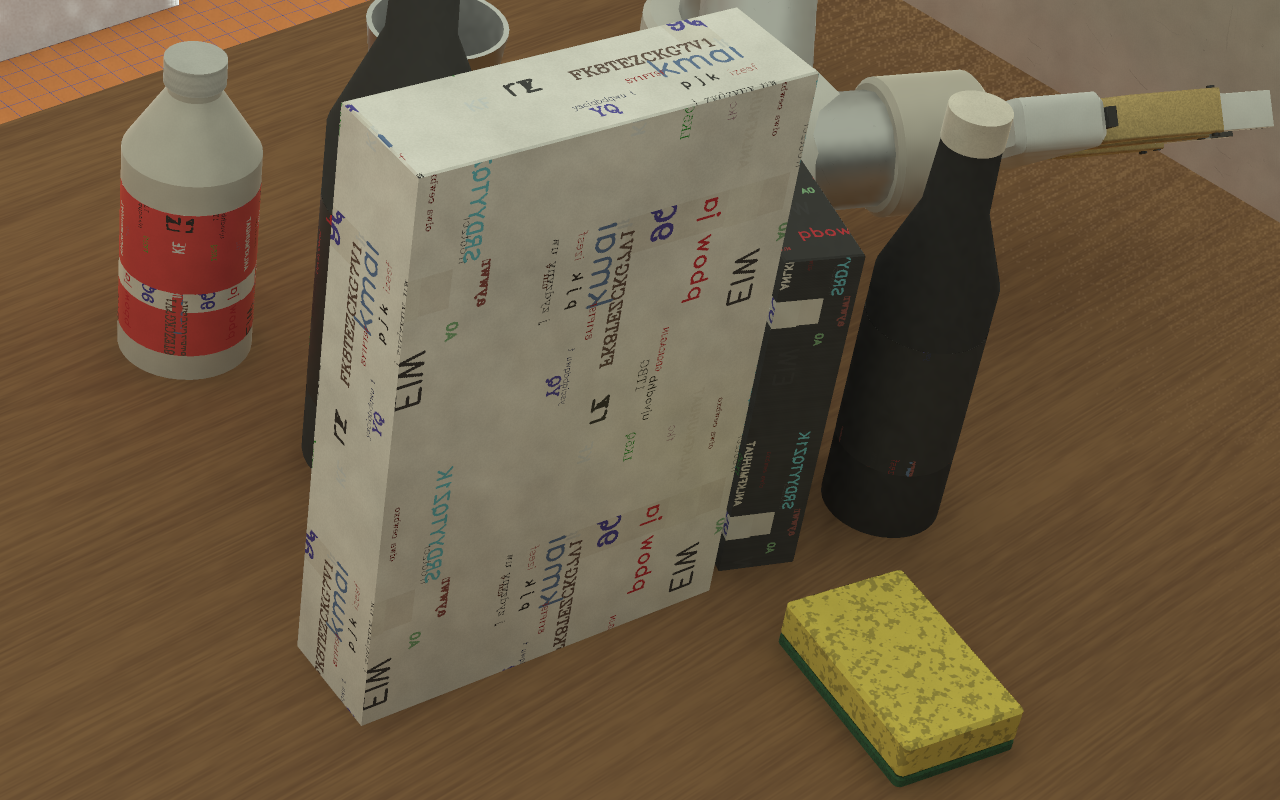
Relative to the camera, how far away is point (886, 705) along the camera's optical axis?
113.8 centimetres

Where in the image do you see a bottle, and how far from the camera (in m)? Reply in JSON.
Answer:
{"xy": [189, 223], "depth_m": 1.231}

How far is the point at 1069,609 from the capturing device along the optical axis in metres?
1.25

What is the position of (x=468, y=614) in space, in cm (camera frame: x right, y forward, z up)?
(-7.5, 111.8, -9.3)

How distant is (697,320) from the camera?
3.585 feet

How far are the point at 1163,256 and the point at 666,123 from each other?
58.0 cm

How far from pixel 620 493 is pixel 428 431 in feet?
0.43

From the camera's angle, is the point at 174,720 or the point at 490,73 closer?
the point at 490,73

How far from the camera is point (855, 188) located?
1.33m

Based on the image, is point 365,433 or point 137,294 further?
point 137,294

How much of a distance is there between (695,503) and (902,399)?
0.391 feet

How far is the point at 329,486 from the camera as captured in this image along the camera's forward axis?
107.9cm

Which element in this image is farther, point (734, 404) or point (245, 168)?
point (245, 168)

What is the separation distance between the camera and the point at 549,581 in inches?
44.85

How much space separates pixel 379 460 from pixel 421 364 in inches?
2.04

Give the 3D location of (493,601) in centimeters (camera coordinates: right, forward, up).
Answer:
(-6.4, 112.3, -8.8)

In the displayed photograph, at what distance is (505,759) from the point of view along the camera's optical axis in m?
1.12

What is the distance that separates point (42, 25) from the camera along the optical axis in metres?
3.18

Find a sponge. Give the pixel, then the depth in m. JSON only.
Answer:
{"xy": [900, 677], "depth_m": 1.154}
